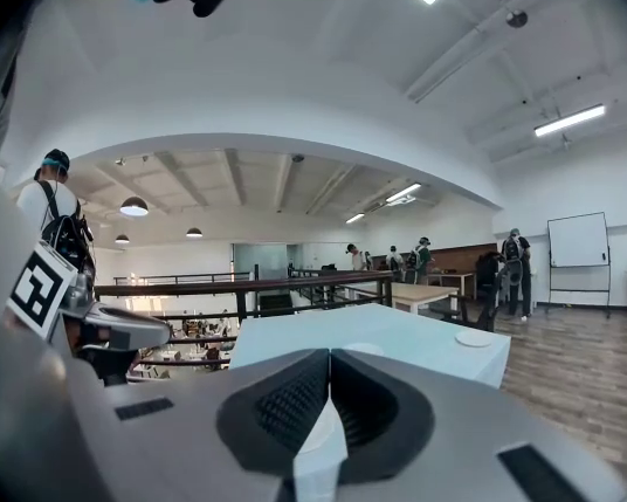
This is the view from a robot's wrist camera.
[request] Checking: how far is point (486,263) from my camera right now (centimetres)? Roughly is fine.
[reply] 288 centimetres
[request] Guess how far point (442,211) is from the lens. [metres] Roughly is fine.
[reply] 4.14 metres
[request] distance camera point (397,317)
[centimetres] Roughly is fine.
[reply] 92 centimetres
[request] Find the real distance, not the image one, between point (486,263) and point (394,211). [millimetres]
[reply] 3459 millimetres
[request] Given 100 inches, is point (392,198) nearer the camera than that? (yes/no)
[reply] no
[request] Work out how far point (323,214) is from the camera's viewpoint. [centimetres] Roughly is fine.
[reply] 621 centimetres
